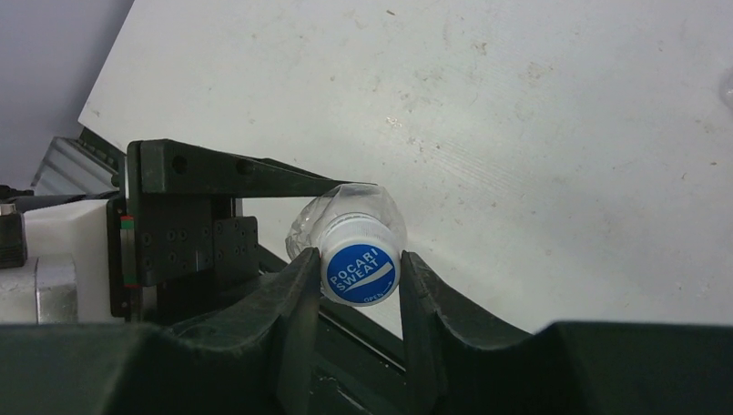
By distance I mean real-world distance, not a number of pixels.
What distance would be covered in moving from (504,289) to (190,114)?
0.49m

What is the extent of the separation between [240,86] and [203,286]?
420 mm

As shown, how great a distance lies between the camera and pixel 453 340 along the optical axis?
2.51 inches

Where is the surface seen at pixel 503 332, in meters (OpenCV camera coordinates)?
(0.025, 0.023, 0.073)

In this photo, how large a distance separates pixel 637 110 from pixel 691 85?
0.183 feet

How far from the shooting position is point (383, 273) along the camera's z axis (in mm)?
142

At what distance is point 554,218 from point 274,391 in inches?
16.90

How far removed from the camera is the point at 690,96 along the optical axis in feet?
1.34

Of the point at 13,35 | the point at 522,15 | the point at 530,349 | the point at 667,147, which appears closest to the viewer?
the point at 530,349

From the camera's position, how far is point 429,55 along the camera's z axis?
484mm

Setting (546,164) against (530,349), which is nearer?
(530,349)

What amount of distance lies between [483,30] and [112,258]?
0.46m

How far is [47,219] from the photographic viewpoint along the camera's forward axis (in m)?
0.14

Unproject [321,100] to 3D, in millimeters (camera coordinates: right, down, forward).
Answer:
(-59, -140, 517)

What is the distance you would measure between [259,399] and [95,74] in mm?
757

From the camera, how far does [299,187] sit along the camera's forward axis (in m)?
0.20

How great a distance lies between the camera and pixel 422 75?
485mm

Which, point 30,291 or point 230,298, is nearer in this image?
point 30,291

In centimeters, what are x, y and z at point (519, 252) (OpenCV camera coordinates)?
(17.3, 5.1, 44.6)

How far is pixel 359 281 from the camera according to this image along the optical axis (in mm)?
142

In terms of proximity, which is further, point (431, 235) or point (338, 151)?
point (338, 151)

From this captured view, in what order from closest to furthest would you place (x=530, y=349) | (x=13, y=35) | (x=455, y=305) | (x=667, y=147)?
1. (x=530, y=349)
2. (x=455, y=305)
3. (x=667, y=147)
4. (x=13, y=35)

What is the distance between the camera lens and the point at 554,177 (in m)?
0.44
